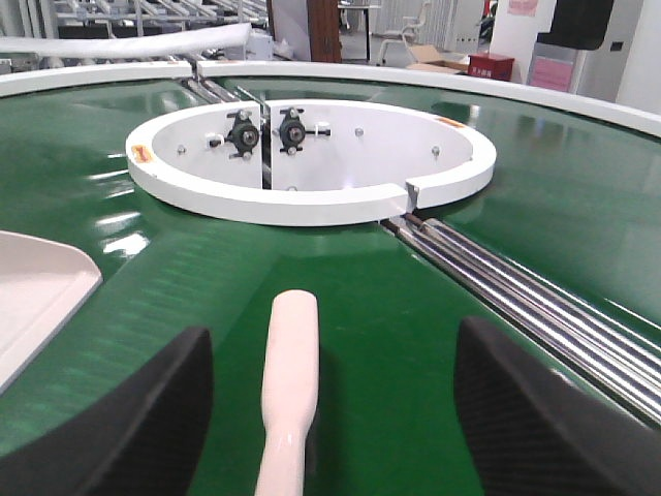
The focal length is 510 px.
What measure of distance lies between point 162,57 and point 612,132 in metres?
1.47

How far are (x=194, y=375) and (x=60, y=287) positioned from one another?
0.48 meters

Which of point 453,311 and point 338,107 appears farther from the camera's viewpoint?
point 338,107

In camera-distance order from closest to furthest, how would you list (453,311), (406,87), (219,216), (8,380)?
(8,380) < (453,311) < (219,216) < (406,87)

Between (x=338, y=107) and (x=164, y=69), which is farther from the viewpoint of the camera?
(x=164, y=69)

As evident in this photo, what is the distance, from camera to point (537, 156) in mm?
987

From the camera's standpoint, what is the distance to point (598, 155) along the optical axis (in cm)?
100.1

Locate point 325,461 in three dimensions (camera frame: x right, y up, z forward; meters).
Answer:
(-0.003, -0.159, 0.351)

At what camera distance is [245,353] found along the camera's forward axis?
0.45 m

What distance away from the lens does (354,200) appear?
666 millimetres

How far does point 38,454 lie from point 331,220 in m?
0.59

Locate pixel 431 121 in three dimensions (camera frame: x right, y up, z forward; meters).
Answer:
(0.211, 0.227, 1.073)

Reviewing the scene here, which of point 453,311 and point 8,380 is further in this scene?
point 453,311

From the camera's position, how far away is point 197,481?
333mm

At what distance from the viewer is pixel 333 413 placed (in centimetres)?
38.9

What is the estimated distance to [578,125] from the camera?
1207mm

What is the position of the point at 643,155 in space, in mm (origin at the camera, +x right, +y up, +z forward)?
(612, 144, 1008)

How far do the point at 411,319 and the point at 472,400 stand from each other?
1.281 feet

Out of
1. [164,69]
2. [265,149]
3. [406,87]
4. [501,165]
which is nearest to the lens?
[501,165]

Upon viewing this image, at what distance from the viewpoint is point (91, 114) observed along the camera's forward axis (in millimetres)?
1114

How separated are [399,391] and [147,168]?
498 millimetres

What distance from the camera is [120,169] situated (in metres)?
0.82

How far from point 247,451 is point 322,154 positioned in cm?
89.8
